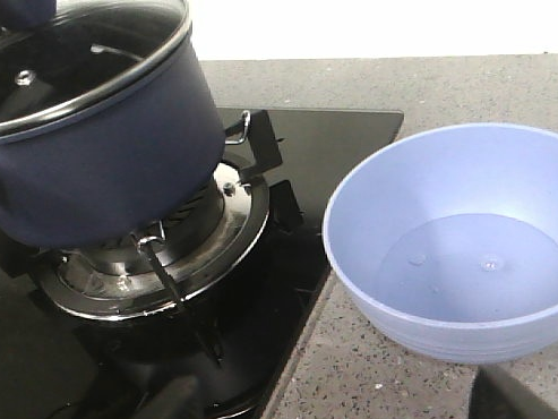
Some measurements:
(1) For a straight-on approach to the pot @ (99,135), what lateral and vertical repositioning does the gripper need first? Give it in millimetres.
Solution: 118 millimetres left, then 31 millimetres up.
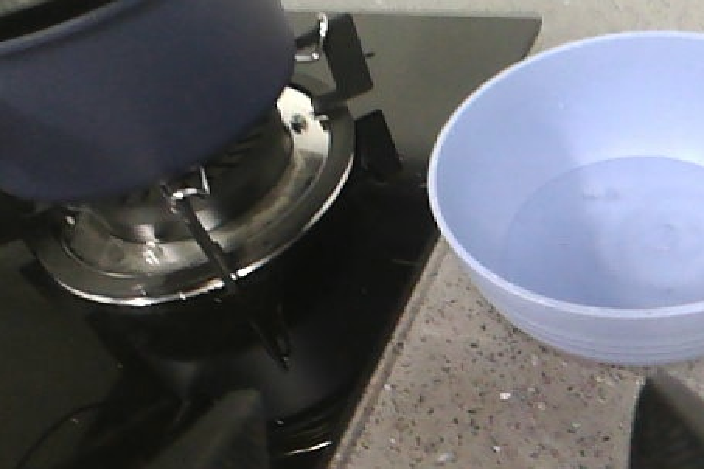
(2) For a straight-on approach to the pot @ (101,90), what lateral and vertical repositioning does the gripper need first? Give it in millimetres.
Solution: 127 millimetres left, then 20 millimetres up.
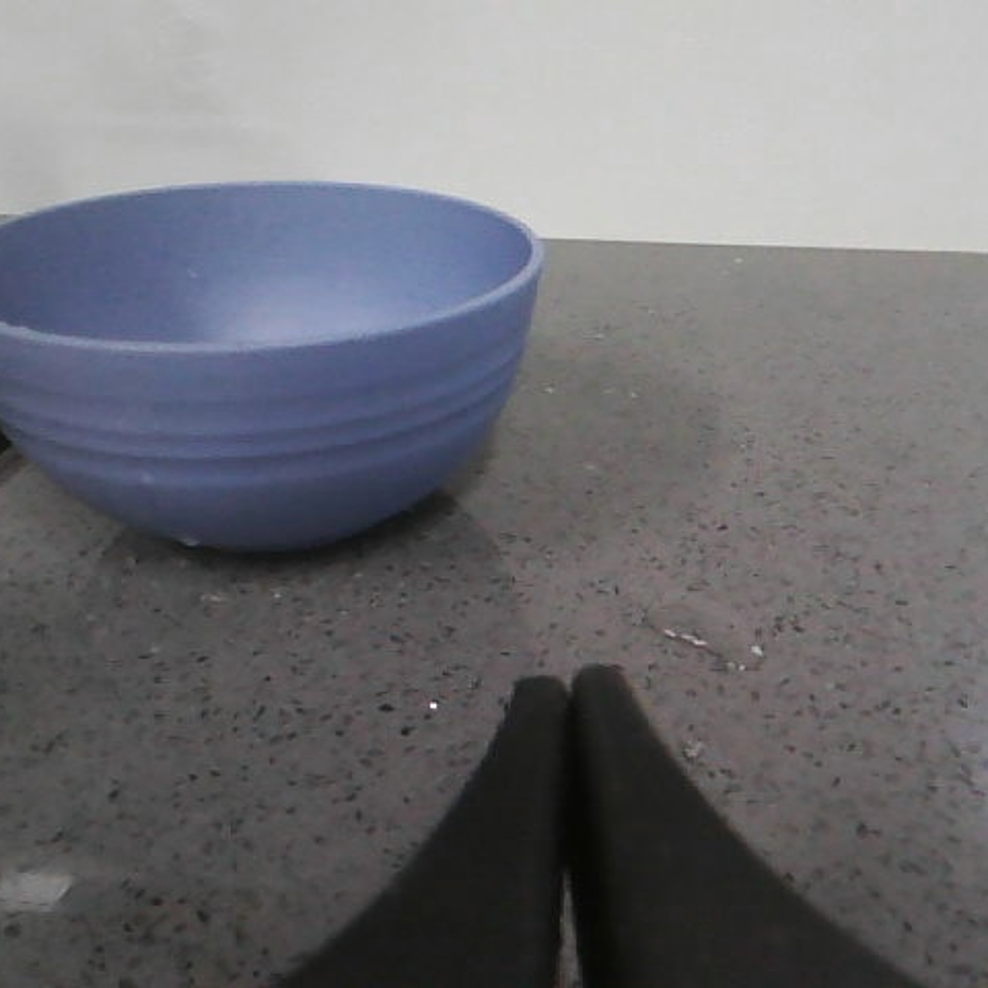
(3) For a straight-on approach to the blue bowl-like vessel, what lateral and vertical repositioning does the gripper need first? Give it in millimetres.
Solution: 62 millimetres left, then 21 millimetres up.
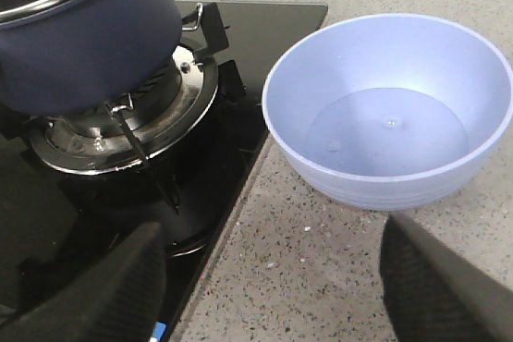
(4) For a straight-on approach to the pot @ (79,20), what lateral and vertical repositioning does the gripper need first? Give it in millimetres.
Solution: 118 millimetres left, then 34 millimetres up.
